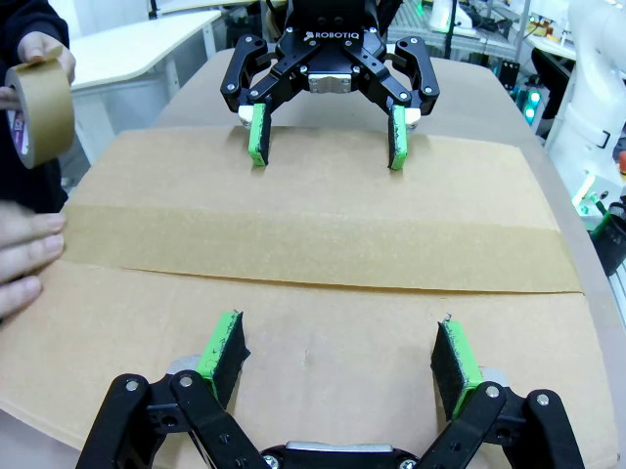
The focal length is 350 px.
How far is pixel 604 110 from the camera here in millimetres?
432

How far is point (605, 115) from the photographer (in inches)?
17.15

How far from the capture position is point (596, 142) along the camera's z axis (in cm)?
48.1

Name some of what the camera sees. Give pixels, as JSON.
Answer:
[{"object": "tape", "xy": [313, 249]}]

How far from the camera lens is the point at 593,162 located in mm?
514

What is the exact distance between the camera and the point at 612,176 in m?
0.517

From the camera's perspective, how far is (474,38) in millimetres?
1418
